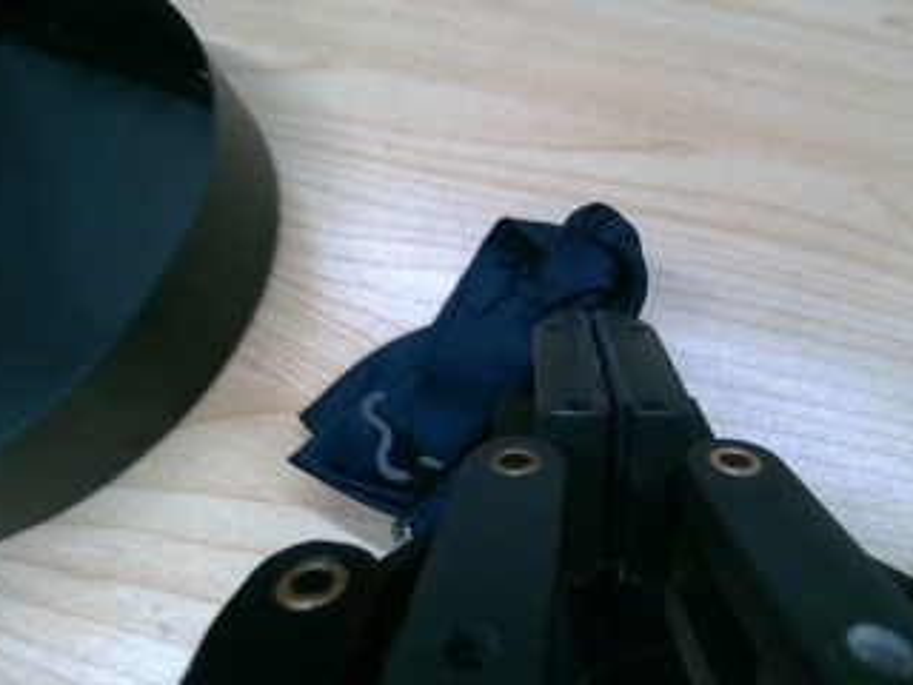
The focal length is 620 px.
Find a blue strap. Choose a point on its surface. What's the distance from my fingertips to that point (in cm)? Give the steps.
Where the fingertips would meet: pixel (587, 378), depth ≈ 11.2 cm
Blue strap: pixel (398, 420), depth ≈ 9.9 cm
Ahead = object depth - fingertip depth = 9.9 - 11.2 = -1.3 cm
Right of the fingertips ≈ -3.1 cm
Down from the fingertips ≈ 0.6 cm
Total distance = sqrt(ahead^2 + right^2 + down^2) = sqrt((-1.3)^2 + (-3.1)^2 + 0.6^2) = 3.4 cm
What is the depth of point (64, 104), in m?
0.184
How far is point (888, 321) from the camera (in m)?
0.139
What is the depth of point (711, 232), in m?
0.152
